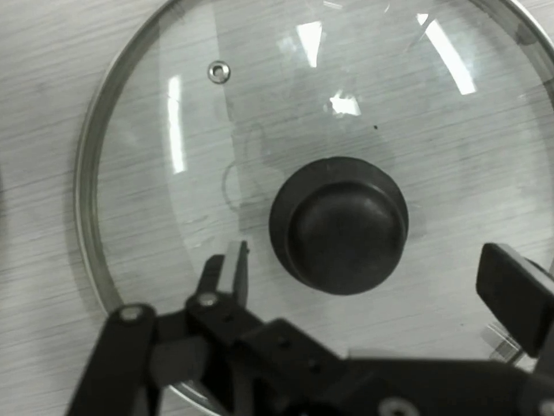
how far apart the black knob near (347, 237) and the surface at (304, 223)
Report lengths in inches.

Roughly 0.7 inches.

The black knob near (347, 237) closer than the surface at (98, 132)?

Yes.

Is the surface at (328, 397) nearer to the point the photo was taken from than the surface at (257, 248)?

Yes.

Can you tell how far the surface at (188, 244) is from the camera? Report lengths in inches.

Roughly 9.0 inches.

